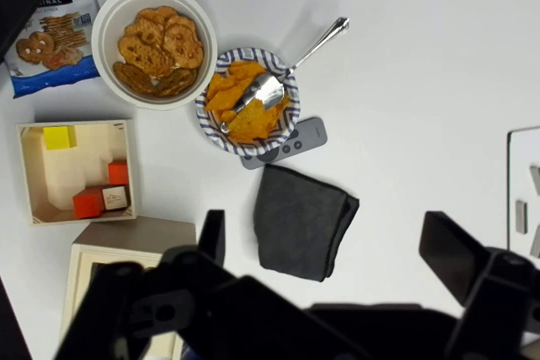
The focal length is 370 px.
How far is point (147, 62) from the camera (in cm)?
49.8
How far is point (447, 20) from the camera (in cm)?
57.7
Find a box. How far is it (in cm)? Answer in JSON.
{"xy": [139, 235], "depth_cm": 47.2}
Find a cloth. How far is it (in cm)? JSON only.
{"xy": [302, 222], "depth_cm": 57.1}
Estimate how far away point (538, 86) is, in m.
0.63
